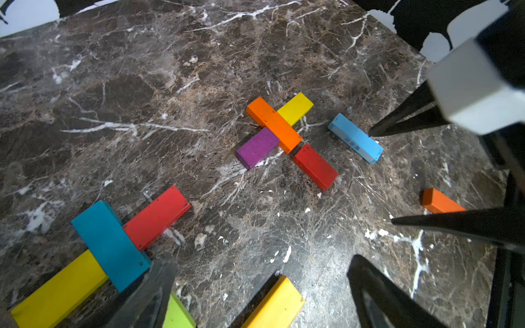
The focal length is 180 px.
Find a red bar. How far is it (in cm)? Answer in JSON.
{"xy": [156, 217], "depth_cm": 19.3}
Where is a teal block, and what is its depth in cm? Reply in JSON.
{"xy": [111, 244], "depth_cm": 17.6}
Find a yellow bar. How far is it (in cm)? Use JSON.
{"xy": [57, 292], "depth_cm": 15.7}
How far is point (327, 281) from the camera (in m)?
0.217
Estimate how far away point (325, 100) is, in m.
0.325
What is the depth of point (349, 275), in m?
0.095
